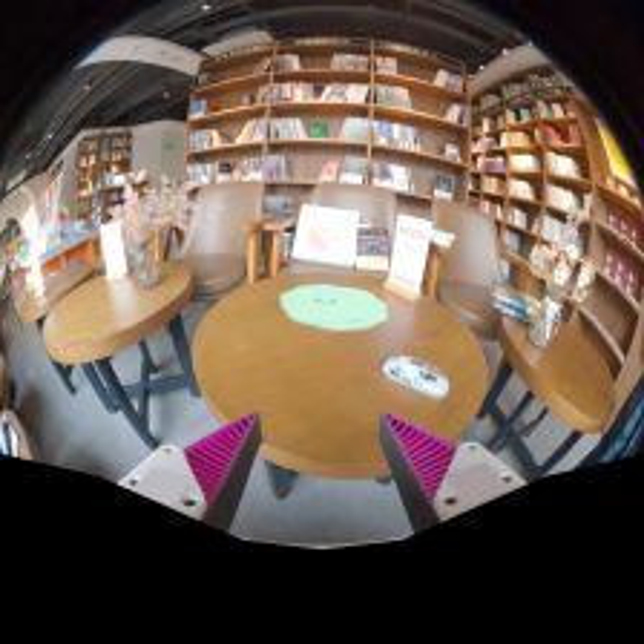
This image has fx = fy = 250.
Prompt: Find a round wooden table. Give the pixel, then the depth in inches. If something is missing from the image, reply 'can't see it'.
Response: (x=274, y=360), 16.3 inches

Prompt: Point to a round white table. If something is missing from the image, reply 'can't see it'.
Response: can't see it

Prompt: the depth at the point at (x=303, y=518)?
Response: Approximately 23.2 inches

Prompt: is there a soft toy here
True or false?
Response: False

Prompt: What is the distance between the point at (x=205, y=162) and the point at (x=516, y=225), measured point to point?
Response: Approximately 139.6 inches

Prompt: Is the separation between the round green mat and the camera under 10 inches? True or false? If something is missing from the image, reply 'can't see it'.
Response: False

